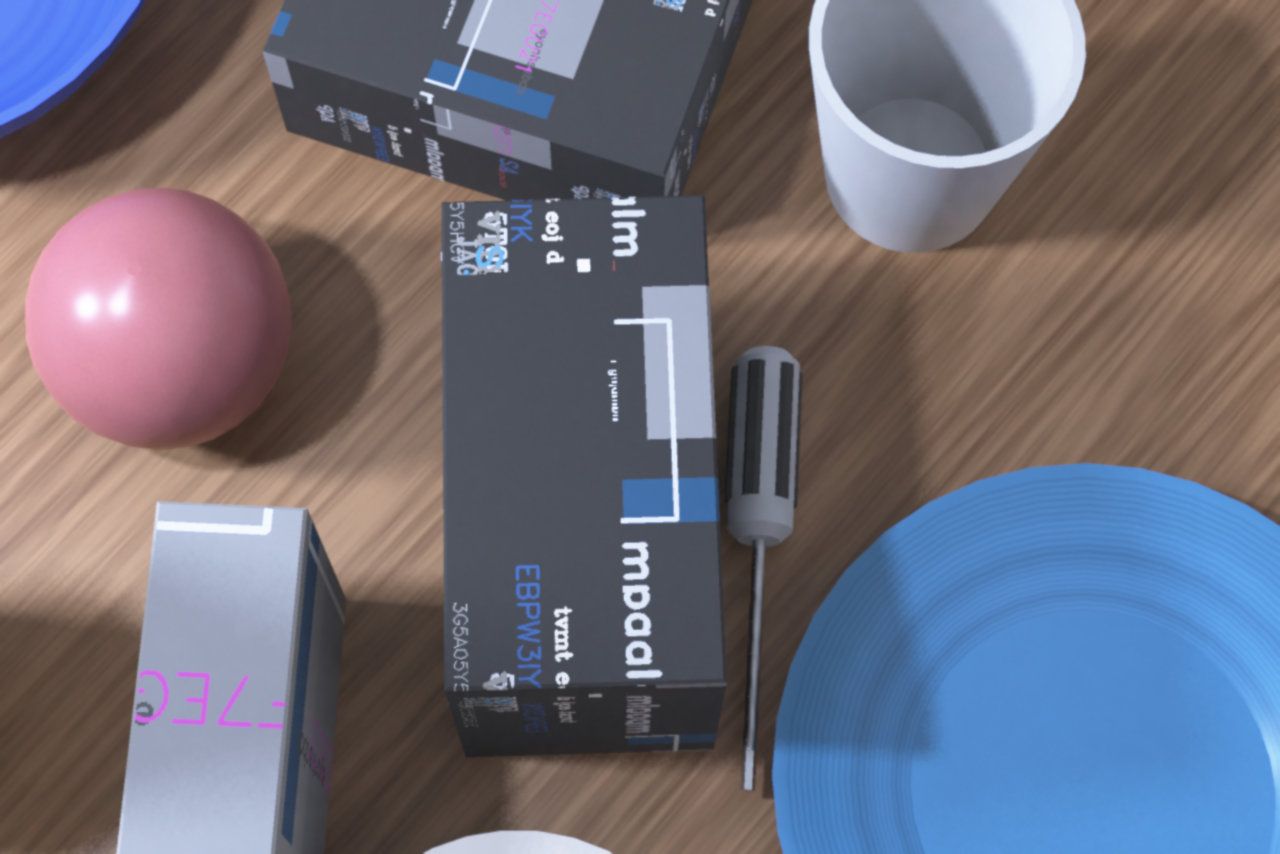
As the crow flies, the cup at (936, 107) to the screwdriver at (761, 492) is 127 millimetres.
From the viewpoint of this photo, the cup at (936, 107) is 665 millimetres away.
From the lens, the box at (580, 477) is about 550 millimetres away.
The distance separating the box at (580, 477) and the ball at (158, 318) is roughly 113 millimetres.
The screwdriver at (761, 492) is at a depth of 615 millimetres.
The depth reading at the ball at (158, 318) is 579 millimetres.
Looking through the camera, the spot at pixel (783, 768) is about 592 millimetres away.
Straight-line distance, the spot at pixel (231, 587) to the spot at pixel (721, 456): 153 millimetres.
